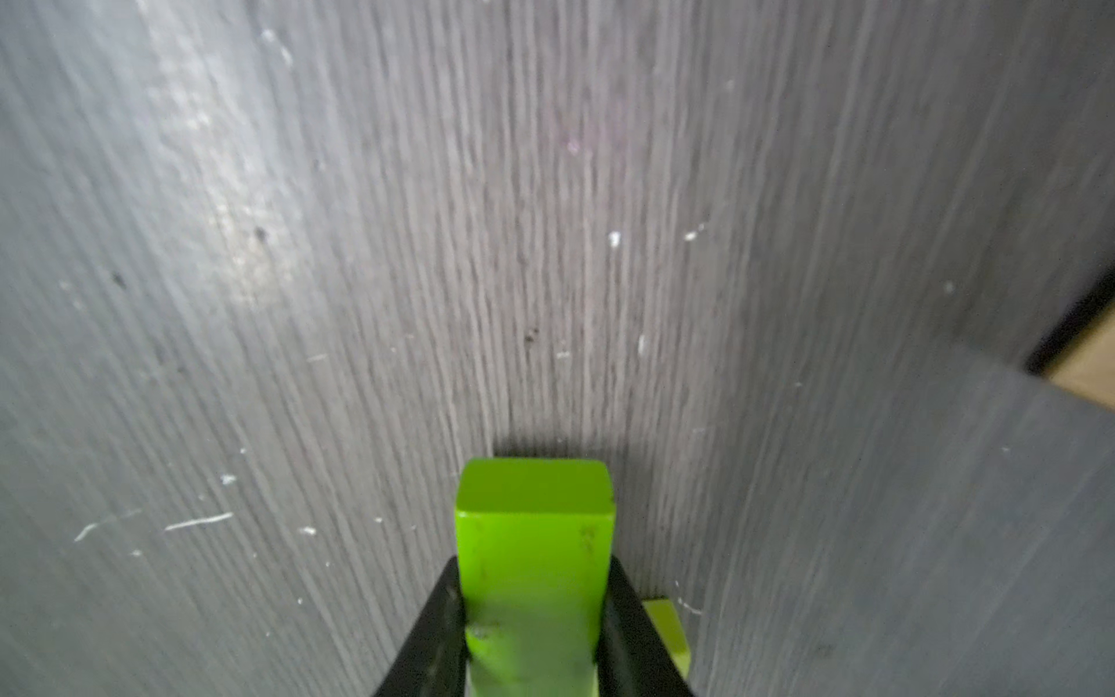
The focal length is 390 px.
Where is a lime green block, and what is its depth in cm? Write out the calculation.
Pixel: (536, 509)
Edge pixels: (460, 577), (607, 577)
Span in the image = 607 − 460 = 147 px
True span ≈ 2.8 cm
Distance from the camera = focal length × true span ÷ span in the image = 390 × 2.8 ÷ 147 = 7.4 cm
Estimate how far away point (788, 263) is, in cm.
7.4
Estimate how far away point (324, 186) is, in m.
0.064
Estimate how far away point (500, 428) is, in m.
0.085
